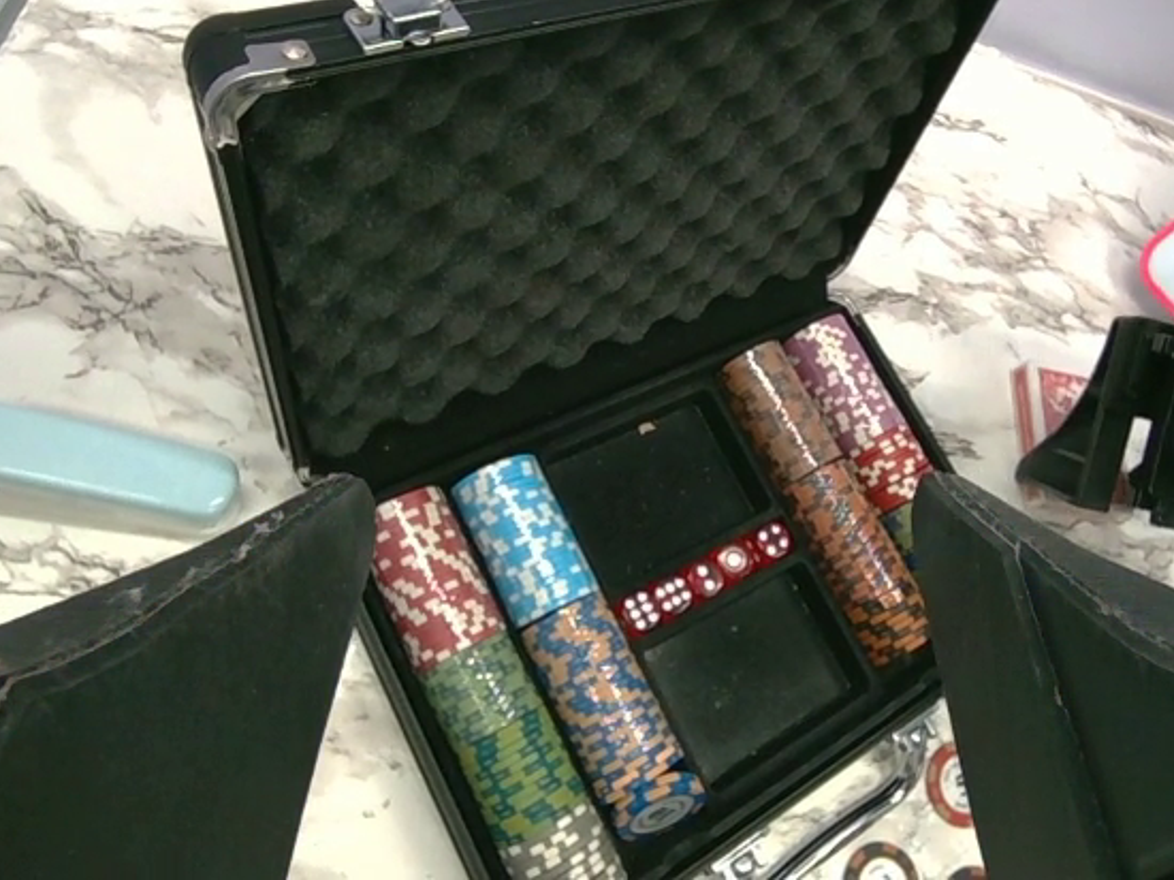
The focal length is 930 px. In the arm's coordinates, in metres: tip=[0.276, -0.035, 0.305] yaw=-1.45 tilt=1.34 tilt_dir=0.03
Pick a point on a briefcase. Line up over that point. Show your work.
Briefcase: at (560, 159)
Spot straight below the gripper: (451, 687)
Error right in the image ≈ 0.003 m
Error up in the image ≈ 0.158 m
Image right, in the arm's axes = (cos(yaw), sin(yaw)) = (cos(-1.45), sin(-1.45)) = (0.121, -0.993)
Image up, in the arm's axes = (-sin(yaw), cos(yaw)) = (0.993, 0.121)
Move = error right × image right + error up × image up = 0.003 × (0.121, -0.993) + 0.158 × (0.993, 0.121) = (0.157, 0.016) m
Target = tip + move = (0.276, -0.035) + (0.157, 0.016) = (0.433, -0.019) m
Length of the move = √(0.157² + 0.016²) = 0.158 m
Lined up before the move (within 0.02 m)? 0.158 ≥ 0.02, so no
